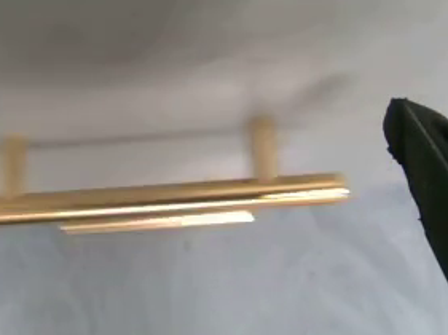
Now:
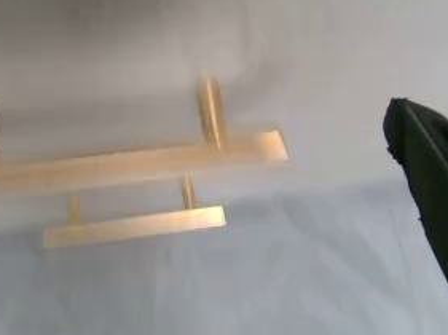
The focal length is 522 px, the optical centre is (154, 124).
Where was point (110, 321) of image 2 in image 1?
[126, 317]
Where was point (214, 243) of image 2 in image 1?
[238, 240]
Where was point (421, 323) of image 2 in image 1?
[444, 328]
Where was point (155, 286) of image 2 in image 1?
[172, 283]
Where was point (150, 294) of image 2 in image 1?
[167, 291]
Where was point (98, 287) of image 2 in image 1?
[114, 282]
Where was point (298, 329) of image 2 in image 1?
[318, 331]
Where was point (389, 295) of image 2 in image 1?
[412, 300]
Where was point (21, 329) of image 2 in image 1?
[35, 322]
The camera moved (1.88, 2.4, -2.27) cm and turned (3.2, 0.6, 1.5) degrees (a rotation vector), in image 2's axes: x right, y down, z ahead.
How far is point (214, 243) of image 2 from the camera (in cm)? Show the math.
Same point in image 1: (238, 240)
Lens distortion: small
Corrected for the turn = (238, 240) rotated by (-3.2, -0.6, -1.5) degrees = (237, 269)
Parallax in y = 269 - 243 = 26 px
Pixels from centre = 269 - 124 = 145 px
Depth = (focal length * move down - pixels from centre * move ahead) / parallax = (522 * 2.4 - 145 * (-2.27)) / 26 = (1252.8 - (-329.15)) / 26 = 1581.95 / 26 = 60.8 cm
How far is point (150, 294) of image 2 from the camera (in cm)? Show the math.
Same point in image 1: (167, 291)
Lens distortion: small
Corrected for the turn = (167, 291) rotated by (-3.2, -0.6, -1.5) degrees = (167, 323)
Parallax in y = 323 - 294 = 29 px
Pixels from centre = 323 - 124 = 199 px
Depth = (focal length * move down - pixels from centre * move ahead) / parallax = (522 * 2.4 - 199 * (-2.27)) / 29 = (1252.8 - (-451.73)) / 29 = 1704.53 / 29 = 58.8 cm
